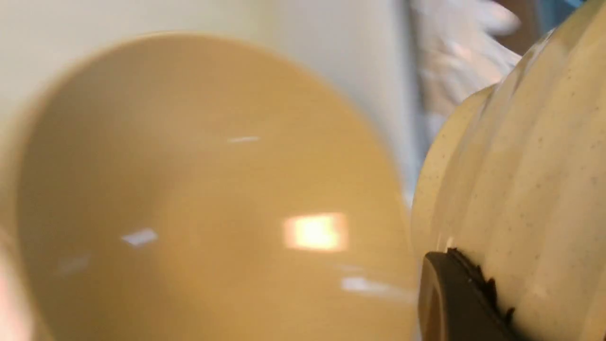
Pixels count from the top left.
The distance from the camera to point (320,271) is 272 millimetres.
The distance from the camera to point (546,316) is 83 millimetres.
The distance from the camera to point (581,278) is 77 millimetres.
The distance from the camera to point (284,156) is 276 millimetres.
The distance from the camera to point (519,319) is 88 millimetres.
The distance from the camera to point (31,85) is 304 millimetres.
